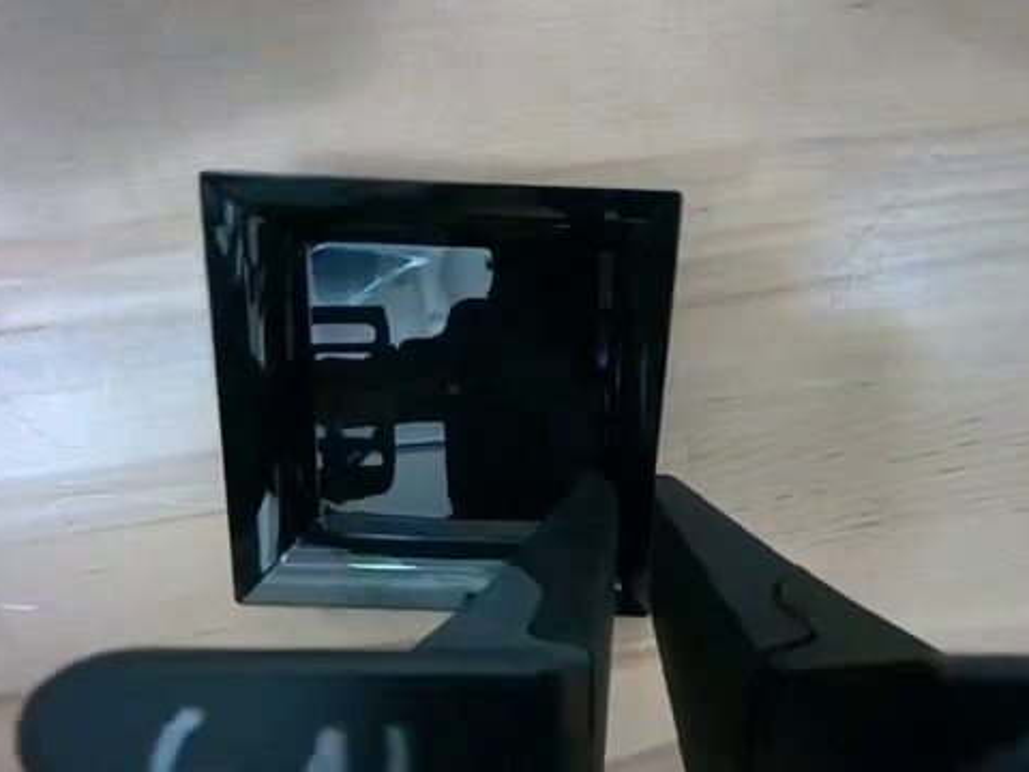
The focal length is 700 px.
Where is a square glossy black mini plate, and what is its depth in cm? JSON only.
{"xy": [444, 309], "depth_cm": 10.9}
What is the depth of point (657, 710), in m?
0.130
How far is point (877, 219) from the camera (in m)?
0.108
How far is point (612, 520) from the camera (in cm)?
8.8
